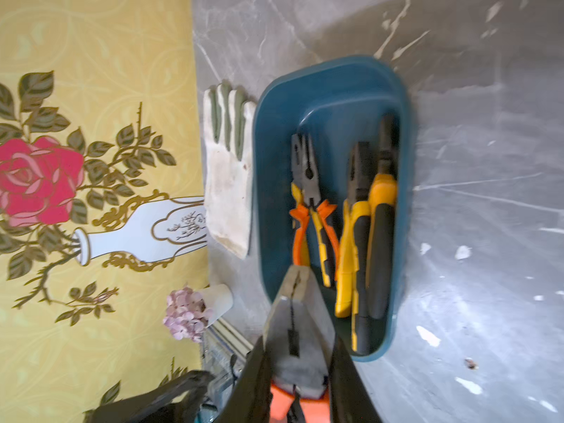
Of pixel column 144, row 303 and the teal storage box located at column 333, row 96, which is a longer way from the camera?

Pixel column 144, row 303, I'd say.

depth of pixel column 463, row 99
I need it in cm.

That's 18.2 cm.

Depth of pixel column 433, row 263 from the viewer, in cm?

Roughly 21.5 cm from the viewpoint.

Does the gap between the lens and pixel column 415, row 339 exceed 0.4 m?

nope

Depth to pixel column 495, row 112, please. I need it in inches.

The camera is 6.7 in from pixel column 495, row 112.

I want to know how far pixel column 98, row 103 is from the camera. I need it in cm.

Maybe 41.3 cm.

